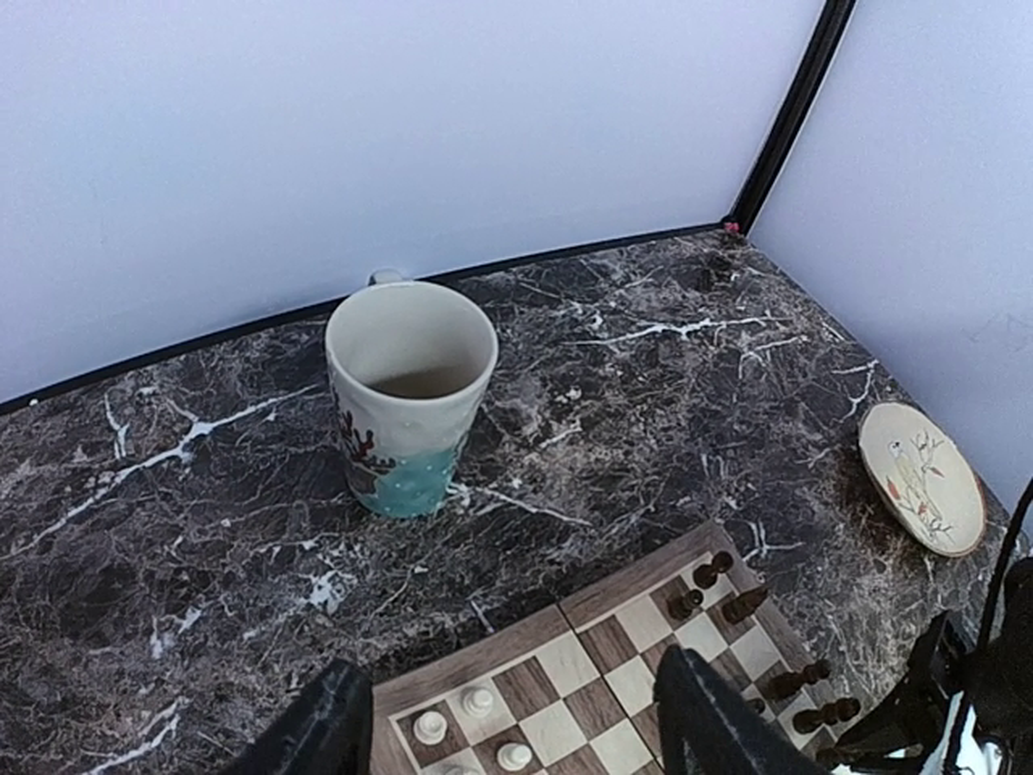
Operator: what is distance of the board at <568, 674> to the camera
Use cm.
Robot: 29.3 centimeters
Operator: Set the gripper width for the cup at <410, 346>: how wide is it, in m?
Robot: 0.079 meters
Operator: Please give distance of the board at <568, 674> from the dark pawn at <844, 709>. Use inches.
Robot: 6.8 inches
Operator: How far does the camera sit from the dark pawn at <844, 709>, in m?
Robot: 0.248 meters
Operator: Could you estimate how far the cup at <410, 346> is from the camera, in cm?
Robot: 33.9 centimeters
